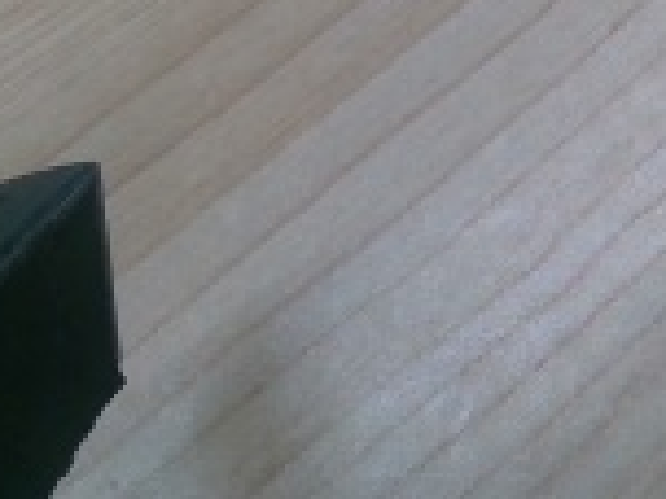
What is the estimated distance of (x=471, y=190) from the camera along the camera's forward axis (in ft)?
0.403

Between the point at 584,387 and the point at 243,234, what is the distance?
48 mm

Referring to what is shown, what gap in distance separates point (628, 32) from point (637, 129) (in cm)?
1.5

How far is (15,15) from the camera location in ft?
0.477

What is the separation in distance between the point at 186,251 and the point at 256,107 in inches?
0.87

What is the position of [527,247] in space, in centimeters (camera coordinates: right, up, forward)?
(2.5, 0.0, 11.9)

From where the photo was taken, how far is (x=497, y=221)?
12.1cm

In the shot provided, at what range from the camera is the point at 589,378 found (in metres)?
0.113

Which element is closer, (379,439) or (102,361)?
(102,361)

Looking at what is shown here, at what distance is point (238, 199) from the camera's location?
0.129 m

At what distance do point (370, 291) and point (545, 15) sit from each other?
46 millimetres

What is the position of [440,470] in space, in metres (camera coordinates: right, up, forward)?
(0.013, -0.026, 0.113)

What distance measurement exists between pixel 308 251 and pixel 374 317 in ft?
0.041

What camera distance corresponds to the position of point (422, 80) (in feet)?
0.423

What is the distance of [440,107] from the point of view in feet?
0.417

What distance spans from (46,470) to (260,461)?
3.7 centimetres

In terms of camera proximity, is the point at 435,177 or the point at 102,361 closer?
the point at 102,361

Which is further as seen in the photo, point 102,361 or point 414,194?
point 414,194

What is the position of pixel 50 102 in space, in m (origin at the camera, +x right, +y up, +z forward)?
(-0.040, 0.021, 0.139)

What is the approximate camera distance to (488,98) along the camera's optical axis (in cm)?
12.6

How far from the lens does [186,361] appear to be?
124mm
